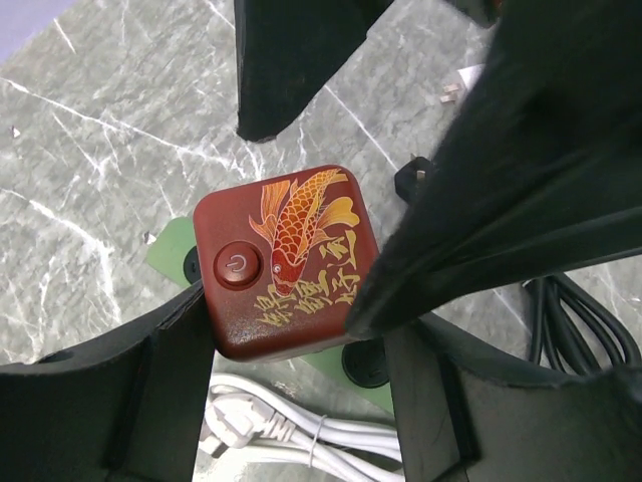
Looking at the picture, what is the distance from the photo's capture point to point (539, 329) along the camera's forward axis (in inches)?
10.73

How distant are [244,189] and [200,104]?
294 millimetres

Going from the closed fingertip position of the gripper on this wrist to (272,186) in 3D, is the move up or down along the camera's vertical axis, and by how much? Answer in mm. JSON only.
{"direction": "up", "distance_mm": 36}

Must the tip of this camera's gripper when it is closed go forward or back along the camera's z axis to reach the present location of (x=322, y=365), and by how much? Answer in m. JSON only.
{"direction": "forward", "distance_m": 0.113}

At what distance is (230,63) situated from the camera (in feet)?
1.304

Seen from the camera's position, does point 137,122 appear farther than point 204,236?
Yes

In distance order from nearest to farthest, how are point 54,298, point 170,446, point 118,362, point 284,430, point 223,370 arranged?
point 118,362, point 170,446, point 284,430, point 223,370, point 54,298

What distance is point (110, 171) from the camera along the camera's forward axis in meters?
0.361

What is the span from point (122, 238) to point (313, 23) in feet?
0.914

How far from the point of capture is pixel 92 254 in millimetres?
333

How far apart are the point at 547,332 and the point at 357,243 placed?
22.2 centimetres

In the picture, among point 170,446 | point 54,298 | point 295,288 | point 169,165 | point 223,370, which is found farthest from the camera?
point 169,165

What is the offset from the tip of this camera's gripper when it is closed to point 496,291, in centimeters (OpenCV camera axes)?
(14.0, 1.9, 14.7)

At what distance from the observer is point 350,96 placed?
37.2 cm

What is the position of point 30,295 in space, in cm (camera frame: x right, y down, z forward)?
(-24.1, 4.3, 32.3)

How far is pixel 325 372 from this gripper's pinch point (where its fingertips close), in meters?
0.132

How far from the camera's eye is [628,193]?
0.067 meters

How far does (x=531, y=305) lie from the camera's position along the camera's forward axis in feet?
0.949

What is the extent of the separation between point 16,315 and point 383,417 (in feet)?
0.994

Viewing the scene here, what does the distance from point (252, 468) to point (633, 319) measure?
0.292m

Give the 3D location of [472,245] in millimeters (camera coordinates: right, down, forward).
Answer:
(29, 0, 74)

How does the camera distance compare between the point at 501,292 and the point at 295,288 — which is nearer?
the point at 295,288

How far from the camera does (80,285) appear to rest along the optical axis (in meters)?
0.323

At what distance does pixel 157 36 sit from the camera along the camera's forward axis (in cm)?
41.9

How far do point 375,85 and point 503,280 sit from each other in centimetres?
32.5

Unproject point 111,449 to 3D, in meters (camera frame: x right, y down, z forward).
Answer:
(-0.037, 0.037, 0.070)
